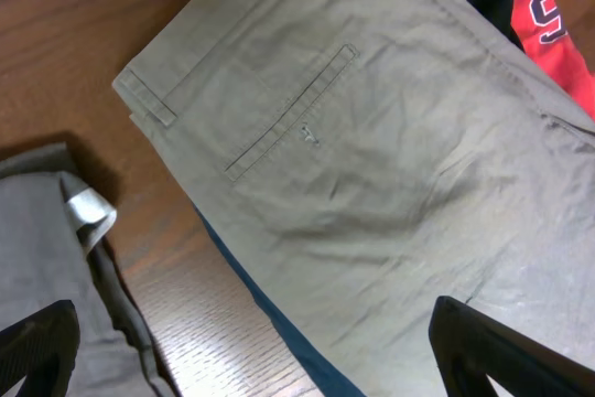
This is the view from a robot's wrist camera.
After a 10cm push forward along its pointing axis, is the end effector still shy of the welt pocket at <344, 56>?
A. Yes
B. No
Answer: A. Yes
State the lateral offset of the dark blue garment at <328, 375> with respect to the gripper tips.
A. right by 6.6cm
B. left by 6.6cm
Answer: A. right by 6.6cm
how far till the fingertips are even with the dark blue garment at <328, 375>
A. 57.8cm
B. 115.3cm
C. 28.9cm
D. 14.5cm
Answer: D. 14.5cm
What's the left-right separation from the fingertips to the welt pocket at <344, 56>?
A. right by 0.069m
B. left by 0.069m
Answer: A. right by 0.069m
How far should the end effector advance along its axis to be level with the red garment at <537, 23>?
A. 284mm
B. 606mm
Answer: A. 284mm
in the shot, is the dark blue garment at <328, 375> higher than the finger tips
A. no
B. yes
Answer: A. no
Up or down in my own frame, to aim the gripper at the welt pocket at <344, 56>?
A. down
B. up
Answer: B. up
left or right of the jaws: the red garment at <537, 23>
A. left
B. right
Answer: B. right
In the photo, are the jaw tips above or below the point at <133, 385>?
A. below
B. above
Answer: B. above
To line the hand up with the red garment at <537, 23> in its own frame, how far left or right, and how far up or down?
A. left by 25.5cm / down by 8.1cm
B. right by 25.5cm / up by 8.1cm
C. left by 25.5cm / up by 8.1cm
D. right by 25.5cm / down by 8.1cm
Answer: B. right by 25.5cm / up by 8.1cm
